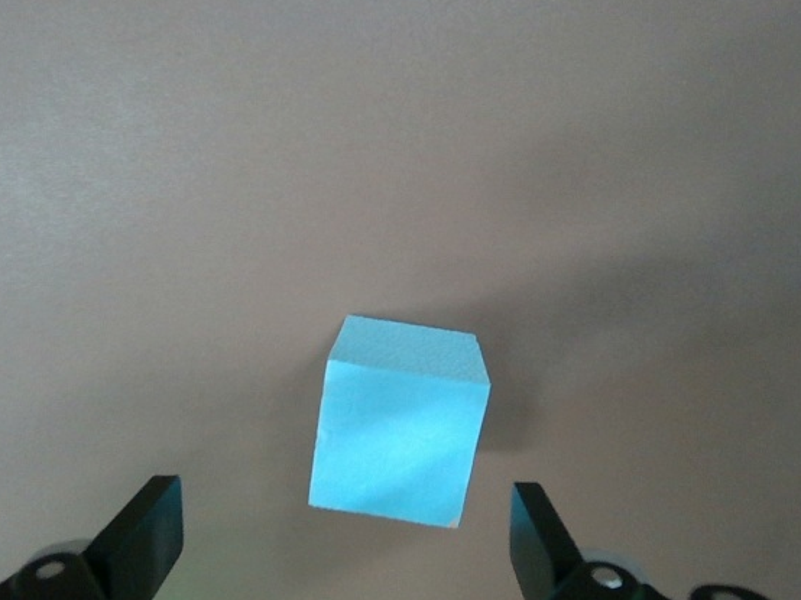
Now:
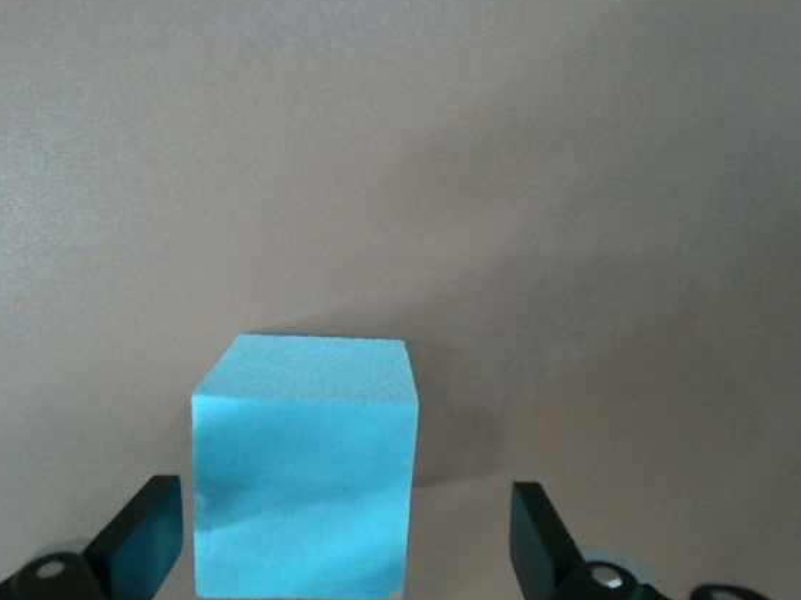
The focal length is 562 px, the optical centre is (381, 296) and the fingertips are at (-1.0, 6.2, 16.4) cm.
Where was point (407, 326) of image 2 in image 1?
[480, 321]
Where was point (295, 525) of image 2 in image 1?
[387, 462]
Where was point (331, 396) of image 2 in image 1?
[426, 372]
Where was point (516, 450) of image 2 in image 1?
[560, 433]
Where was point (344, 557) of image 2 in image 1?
[419, 491]
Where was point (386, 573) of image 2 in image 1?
[449, 507]
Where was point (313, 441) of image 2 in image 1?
[408, 403]
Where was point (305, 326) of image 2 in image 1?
[399, 313]
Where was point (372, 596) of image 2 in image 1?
[435, 521]
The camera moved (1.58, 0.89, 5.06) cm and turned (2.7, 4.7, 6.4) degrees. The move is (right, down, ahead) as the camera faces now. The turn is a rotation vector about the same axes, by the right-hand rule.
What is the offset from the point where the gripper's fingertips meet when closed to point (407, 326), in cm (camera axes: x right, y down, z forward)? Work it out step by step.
Match in image 1: (480, 321)
Lens distortion: small
Without the rotation = (480, 321) rotated by (-2.7, -4.7, -6.4) degrees = (437, 339)
Disparity in x = 437 - 407 = 30 px
Pixels from centre = 437 - 381 = 56 px
Depth = (focal length * move right - pixels from centre * move ahead) / disparity = (562 * 1.58 - 56 * 5.06) / 30 = (887.96 - 283.36) / 30 = 604.6 / 30 = 20.2 cm
Right of the camera = (x - centre x) * depth / focal length = (407 - 381) * 20.2 / 562 = 0.9 cm
Down from the camera = (y - centre y) * depth / focal length = (326 - 296) * 20.2 / 562 = 1.1 cm
From the fingertips = (right, down, depth) - fingertips = (0.9, 1.1, 20.2) - (-1.0, 6.2, 16.4) = (1.9, -5.1, 3.8) cm
Between the fingers? no
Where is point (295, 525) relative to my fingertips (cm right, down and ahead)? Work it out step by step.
Match in image 1: (387, 462)
Lens distortion: small
Without the rotation = (387, 462) rotated by (-2.7, -4.7, -6.4) degrees = (361, 492)
Disparity in x = 361 - 295 = 66 px
Pixels from centre = 361 - 381 = -20 px
Depth = (focal length * move right - pixels from centre * move ahead) / disparity = (562 * 1.58 - (-20) * 5.06) / 66 = (887.96 - (-101.2)) / 66 = 989.16 / 66 = 15.0 cm
Right of the camera = (x - centre x) * depth / focal length = (295 - 381) * 15.0 / 562 = -2.3 cm
Down from the camera = (y - centre y) * depth / focal length = (525 - 296) * 15.0 / 562 = 6.1 cm
From the fingertips = (right, down, depth) - fingertips = (-2.3, 6.1, 15.0) - (-1.0, 6.2, 16.4) = (-1.3, -0.1, -1.4) cm
Between the fingers? yes
